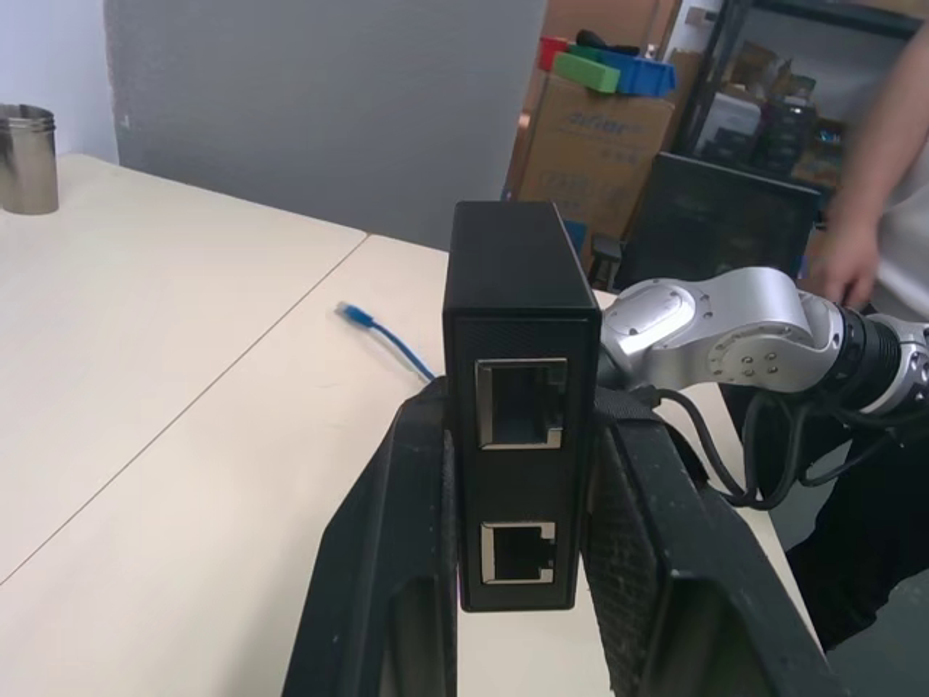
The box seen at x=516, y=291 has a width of 0.8 inches.
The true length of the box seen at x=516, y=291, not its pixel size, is 2.9 inches.
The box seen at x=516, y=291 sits 3.1 inches from the camera.
